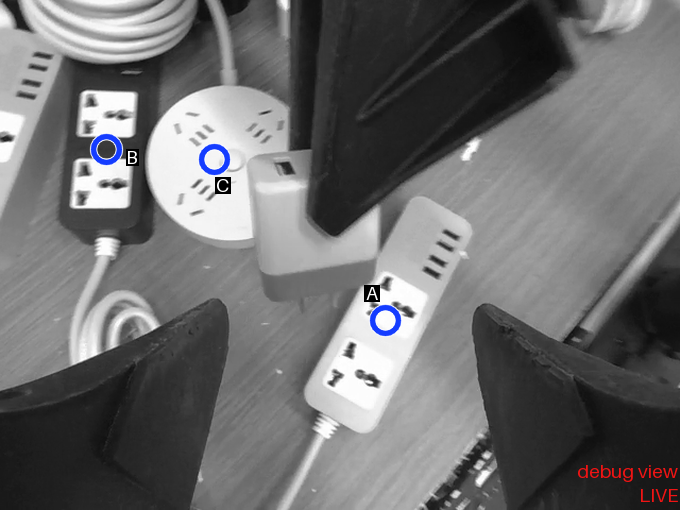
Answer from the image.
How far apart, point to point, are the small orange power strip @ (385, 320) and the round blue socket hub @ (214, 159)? Somewhere around 15.3 cm.
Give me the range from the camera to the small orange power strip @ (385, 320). Looks like 29.2 cm.
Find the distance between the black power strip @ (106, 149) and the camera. Estimated at 30.0 cm.
